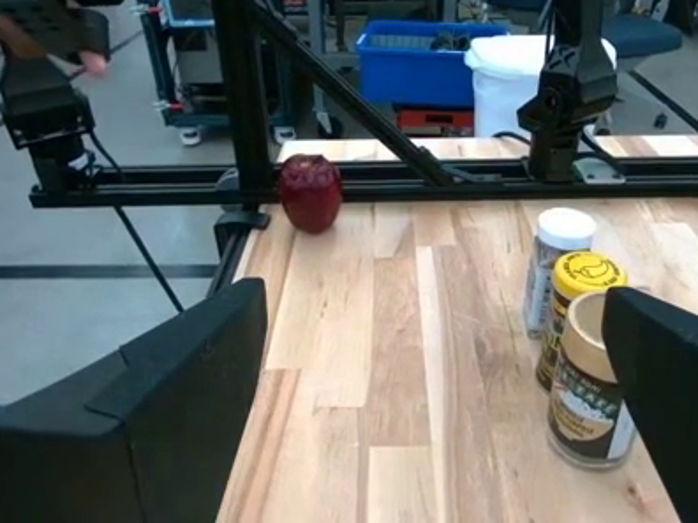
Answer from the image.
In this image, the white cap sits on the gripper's right.
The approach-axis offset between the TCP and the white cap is 32.3 cm.
